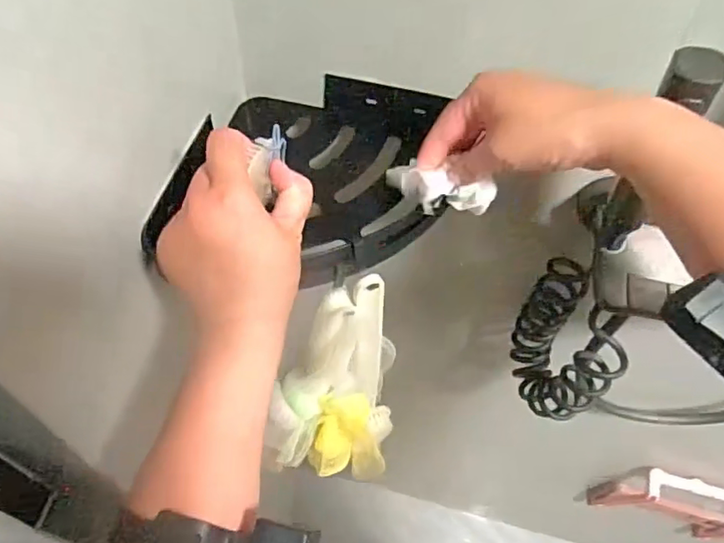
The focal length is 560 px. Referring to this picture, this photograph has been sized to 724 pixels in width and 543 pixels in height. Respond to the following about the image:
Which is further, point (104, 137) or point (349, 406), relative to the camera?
point (349, 406)

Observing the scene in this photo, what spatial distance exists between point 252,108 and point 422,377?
1038mm

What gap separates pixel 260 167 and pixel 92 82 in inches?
4.38

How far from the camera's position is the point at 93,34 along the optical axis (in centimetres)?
31.0

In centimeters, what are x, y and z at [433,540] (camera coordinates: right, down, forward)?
(17.7, 67.2, 140.7)

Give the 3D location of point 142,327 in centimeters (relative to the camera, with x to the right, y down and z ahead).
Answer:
(-16.9, 4.3, 42.1)

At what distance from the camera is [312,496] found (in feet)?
4.793

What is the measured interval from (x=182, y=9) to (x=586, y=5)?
0.965 ft

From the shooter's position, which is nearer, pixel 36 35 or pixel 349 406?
pixel 36 35

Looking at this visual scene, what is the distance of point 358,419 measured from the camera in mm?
528

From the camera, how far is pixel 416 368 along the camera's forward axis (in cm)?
143.0

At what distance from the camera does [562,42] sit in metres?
0.442

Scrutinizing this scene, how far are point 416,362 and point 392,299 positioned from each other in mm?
177

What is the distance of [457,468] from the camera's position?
144.9 centimetres

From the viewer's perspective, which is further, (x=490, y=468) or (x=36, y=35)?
(x=490, y=468)

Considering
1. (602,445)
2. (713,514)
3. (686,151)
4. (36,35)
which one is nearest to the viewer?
(36,35)

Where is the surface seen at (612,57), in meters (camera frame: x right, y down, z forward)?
(0.186, -0.160, 0.430)

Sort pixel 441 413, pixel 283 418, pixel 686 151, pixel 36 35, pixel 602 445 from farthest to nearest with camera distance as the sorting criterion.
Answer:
pixel 441 413 → pixel 602 445 → pixel 283 418 → pixel 686 151 → pixel 36 35

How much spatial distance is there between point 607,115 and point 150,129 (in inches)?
11.52

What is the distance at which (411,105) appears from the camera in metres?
0.504

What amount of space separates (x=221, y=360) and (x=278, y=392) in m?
0.198

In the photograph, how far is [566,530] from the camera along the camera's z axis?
139.2 cm

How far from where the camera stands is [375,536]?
143.6cm
